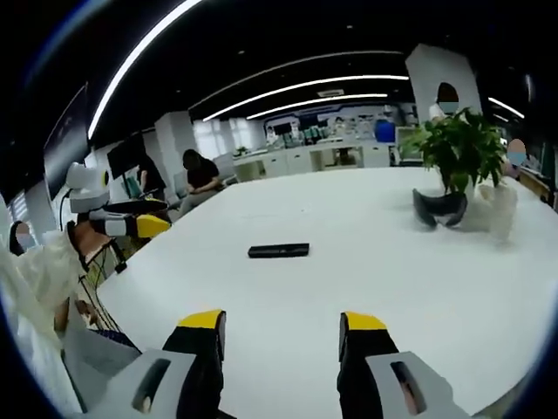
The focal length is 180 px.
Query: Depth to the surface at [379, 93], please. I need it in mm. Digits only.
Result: 3400
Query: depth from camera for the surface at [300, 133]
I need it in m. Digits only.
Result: 4.400
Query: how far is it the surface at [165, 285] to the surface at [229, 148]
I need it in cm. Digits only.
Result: 479.2
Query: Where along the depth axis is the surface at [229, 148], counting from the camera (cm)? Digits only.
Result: 453.4
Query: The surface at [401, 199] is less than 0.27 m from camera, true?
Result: Nope
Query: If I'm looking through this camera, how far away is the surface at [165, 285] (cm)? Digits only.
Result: 40.4
